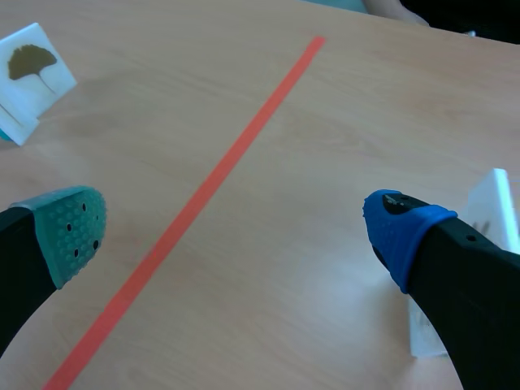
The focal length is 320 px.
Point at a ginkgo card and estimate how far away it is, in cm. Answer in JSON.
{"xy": [36, 76], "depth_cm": 43.8}
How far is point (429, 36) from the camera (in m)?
0.514
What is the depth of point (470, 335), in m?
0.070
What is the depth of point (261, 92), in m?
0.464
